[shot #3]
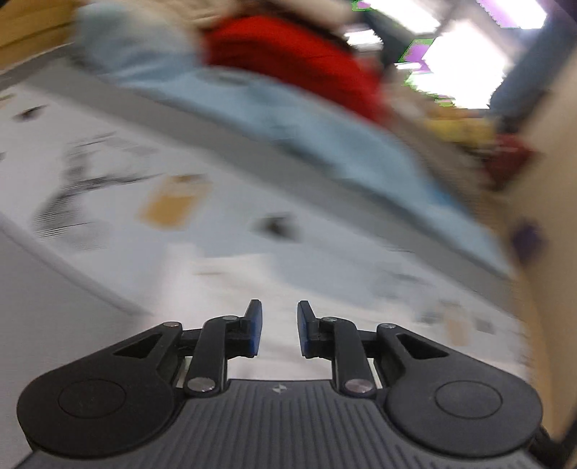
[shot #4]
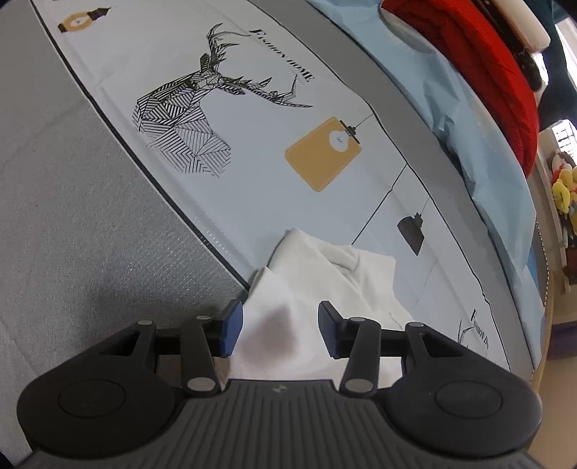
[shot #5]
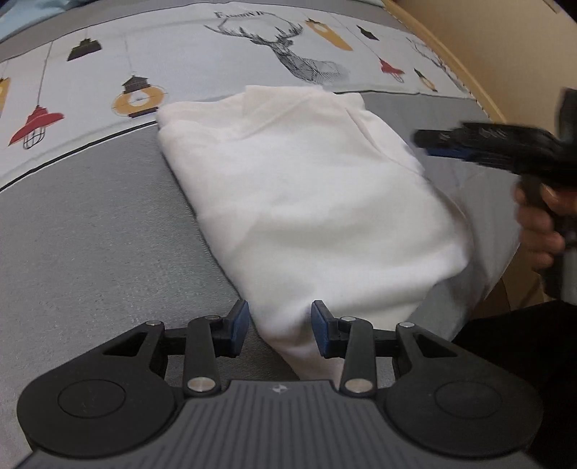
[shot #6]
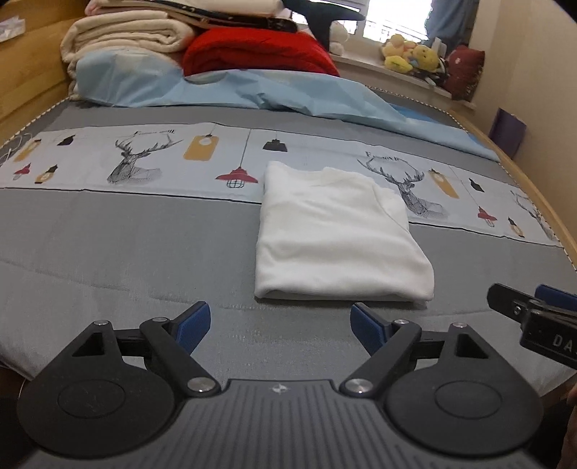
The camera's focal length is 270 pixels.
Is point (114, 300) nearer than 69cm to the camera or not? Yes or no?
Yes

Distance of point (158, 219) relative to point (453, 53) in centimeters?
Approx. 184.7cm

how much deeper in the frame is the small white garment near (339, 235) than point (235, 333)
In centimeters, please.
Approx. 6.5cm

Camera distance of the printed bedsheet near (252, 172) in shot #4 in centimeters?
Approx. 26.6cm

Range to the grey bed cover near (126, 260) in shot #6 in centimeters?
Approx. 33.0cm

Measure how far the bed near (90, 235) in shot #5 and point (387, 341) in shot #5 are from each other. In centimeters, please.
Approx. 20.8cm

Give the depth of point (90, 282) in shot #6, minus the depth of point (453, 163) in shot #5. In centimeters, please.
-6.8cm

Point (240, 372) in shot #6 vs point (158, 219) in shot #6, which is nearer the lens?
Point (240, 372) in shot #6

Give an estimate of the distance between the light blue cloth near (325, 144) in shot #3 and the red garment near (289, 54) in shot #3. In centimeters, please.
Approx. 24.8cm

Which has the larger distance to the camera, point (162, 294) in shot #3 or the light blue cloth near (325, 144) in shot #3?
The light blue cloth near (325, 144) in shot #3

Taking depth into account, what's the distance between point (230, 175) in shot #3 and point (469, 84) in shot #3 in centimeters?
Approx. 205.5cm

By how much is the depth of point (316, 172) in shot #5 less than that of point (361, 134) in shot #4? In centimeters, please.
14.9cm

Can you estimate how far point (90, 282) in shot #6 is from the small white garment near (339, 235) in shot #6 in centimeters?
Approx. 35.1cm

